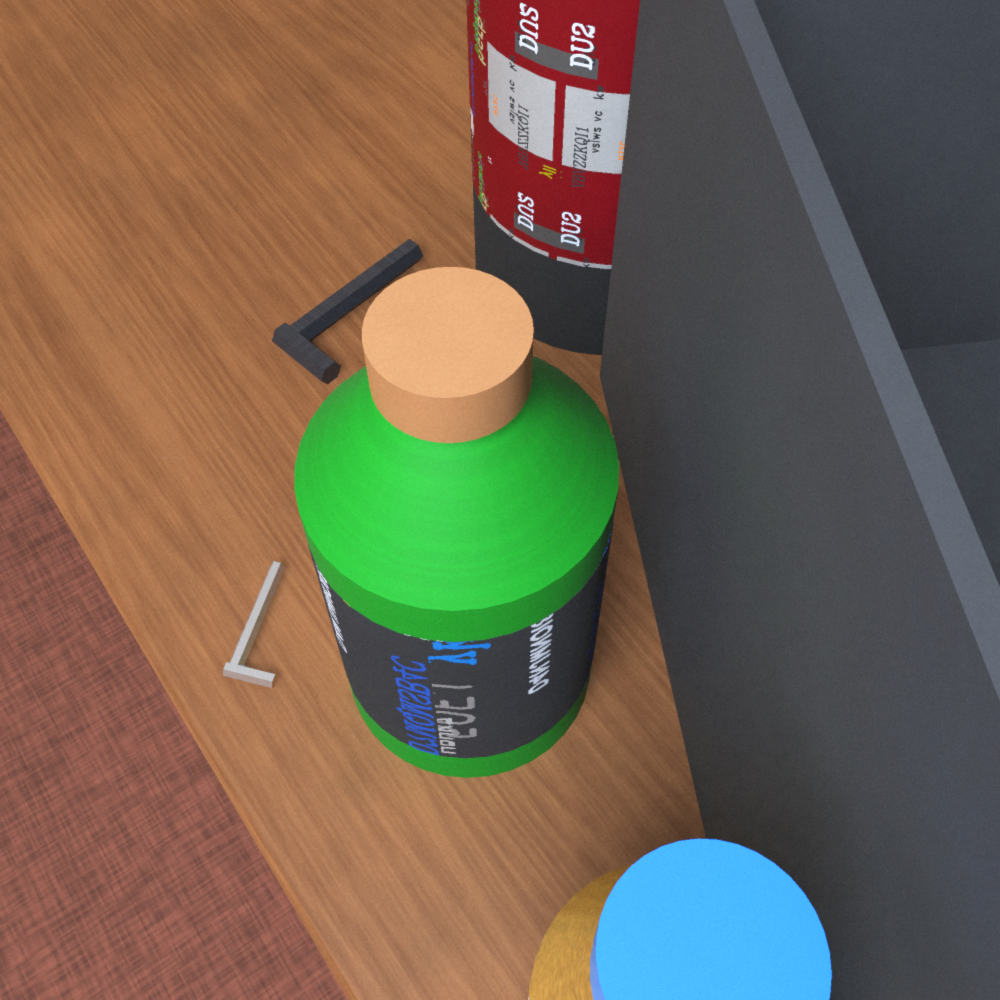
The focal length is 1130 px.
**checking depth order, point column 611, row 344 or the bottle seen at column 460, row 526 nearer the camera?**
Out of point column 611, row 344 and the bottle seen at column 460, row 526, closest to the camera is the bottle seen at column 460, row 526.

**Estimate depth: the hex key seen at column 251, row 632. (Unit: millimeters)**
The distance between the lens and the hex key seen at column 251, row 632 is 315 mm.

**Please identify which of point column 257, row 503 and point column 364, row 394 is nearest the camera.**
In this photo, of point column 257, row 503 and point column 364, row 394, the one closer to the camera is point column 364, row 394.

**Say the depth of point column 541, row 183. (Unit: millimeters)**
Seen from the camera, point column 541, row 183 lies at a depth of 319 mm.

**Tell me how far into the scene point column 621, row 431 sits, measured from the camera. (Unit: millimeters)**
Along the camera's viewing axis, point column 621, row 431 is 340 mm out.

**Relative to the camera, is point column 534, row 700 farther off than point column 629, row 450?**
No.

